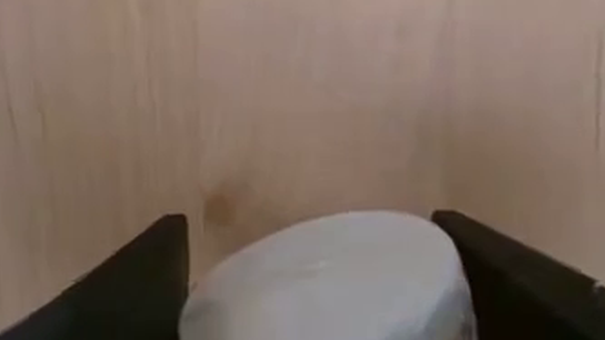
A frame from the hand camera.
Taking depth into account, the spot at pixel (375, 160) and the white cap @ (327, 308) are 38 millimeters apart.
Taking depth into account, the spot at pixel (320, 20) and the spot at pixel (4, 297) are 83 millimeters apart.
Taking depth into account, the spot at pixel (320, 19) and the spot at pixel (435, 42) are 22 millimeters apart.
Taking depth into account, the spot at pixel (505, 19) and the spot at pixel (467, 124) are 21 millimeters apart.
Comparing the spot at pixel (435, 42) with the white cap @ (327, 308), the nearer to the camera is the white cap @ (327, 308).
Along the camera's viewing axis, the spot at pixel (467, 124) is 115 millimeters out.
Looking through the camera, the spot at pixel (375, 160) is about 115 millimeters away.
The distance between the lens and the spot at pixel (4, 297) is 115 millimeters.
